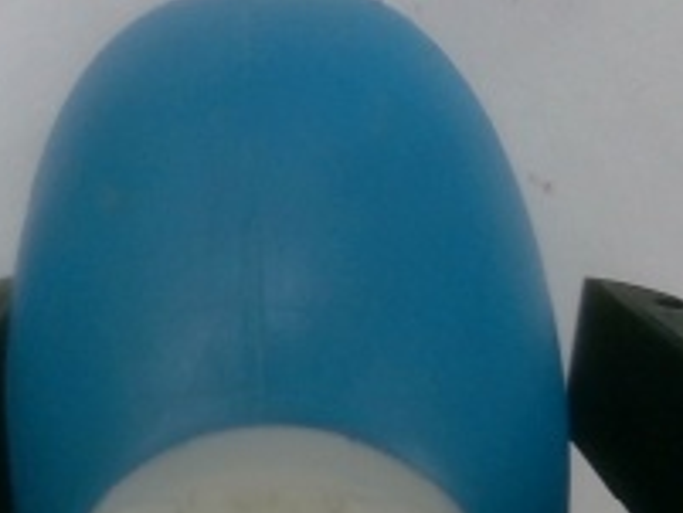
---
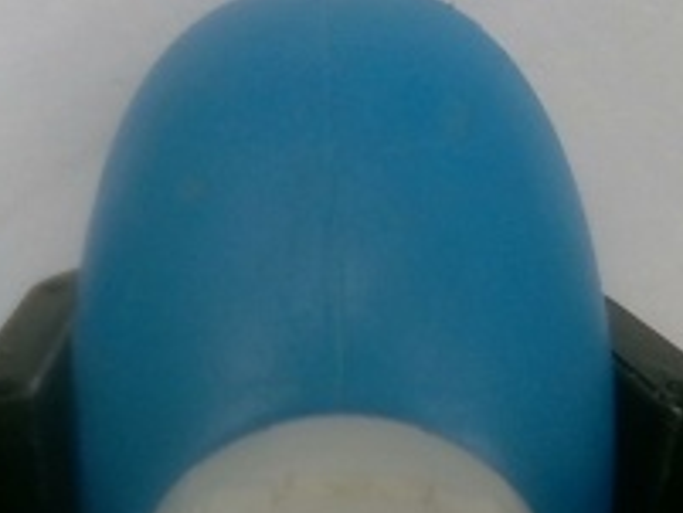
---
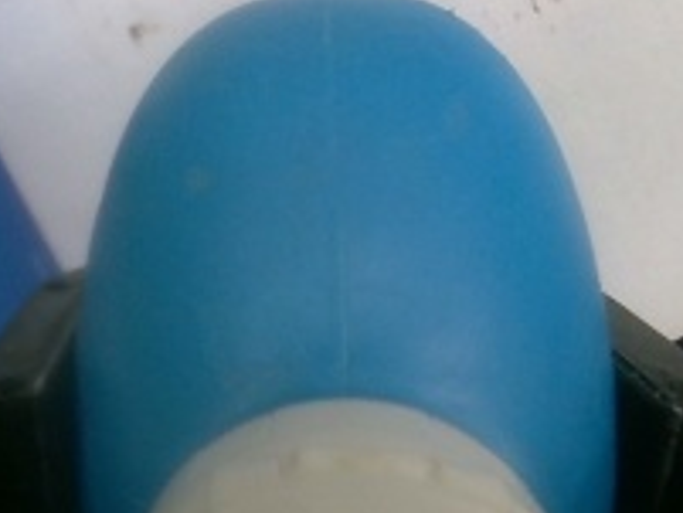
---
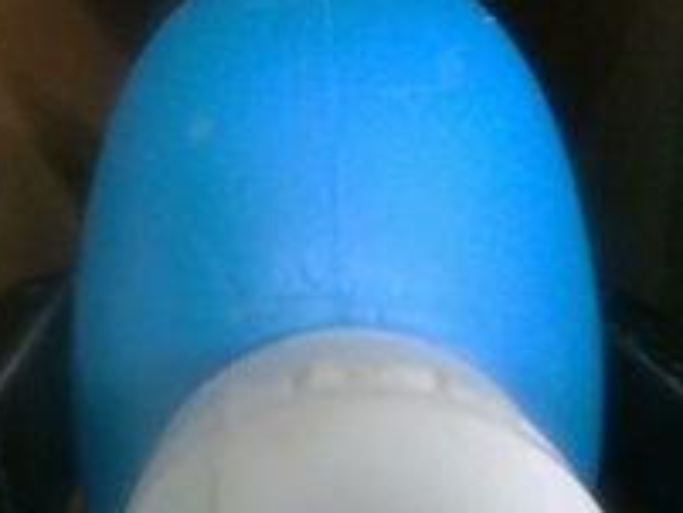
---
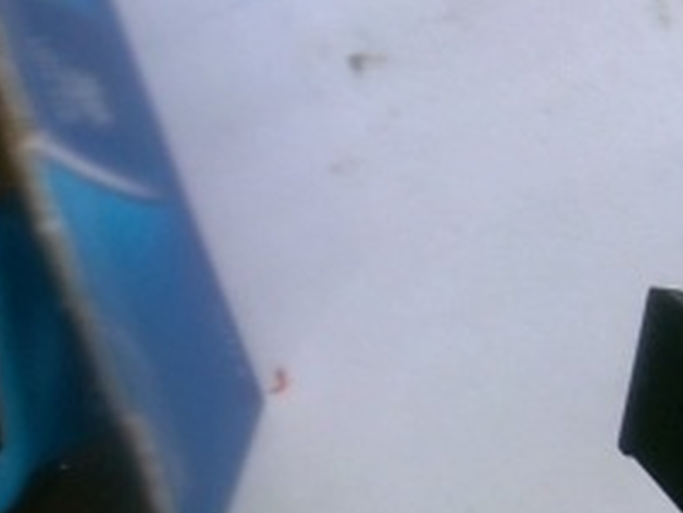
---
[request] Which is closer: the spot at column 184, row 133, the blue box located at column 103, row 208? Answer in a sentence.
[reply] Pretty sure it's the blue box located at column 103, row 208.
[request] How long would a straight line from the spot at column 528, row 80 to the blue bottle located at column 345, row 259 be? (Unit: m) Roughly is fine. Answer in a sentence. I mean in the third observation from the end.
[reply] It comes to 0.32 meters.
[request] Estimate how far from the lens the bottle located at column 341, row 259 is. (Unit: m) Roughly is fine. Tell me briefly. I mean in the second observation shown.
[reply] 0.07 meters from the camera.
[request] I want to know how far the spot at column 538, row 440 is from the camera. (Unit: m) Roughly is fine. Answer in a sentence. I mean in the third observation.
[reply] I'd estimate 0.08 meters.
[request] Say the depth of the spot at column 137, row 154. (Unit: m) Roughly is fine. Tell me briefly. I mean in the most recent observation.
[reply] Close to 0.24 meters.
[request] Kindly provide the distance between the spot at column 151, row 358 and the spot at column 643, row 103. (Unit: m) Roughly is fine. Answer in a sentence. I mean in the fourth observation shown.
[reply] The distance is about 0.08 meters.
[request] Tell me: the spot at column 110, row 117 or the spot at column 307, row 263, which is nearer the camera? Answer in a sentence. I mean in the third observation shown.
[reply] The spot at column 307, row 263 is in front.
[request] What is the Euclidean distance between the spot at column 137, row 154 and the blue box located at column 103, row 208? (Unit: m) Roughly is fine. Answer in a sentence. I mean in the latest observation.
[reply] That's roughly 0.07 meters.
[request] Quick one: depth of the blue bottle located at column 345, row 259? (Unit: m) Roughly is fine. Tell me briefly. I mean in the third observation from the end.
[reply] Maybe 0.07 meters.
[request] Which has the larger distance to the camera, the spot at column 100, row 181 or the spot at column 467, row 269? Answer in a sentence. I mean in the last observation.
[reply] The spot at column 467, row 269, it's more distant.
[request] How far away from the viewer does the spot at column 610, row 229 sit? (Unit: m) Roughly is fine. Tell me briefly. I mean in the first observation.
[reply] 0.23 meters, roughly.
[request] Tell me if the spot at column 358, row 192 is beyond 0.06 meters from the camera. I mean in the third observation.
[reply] Yes
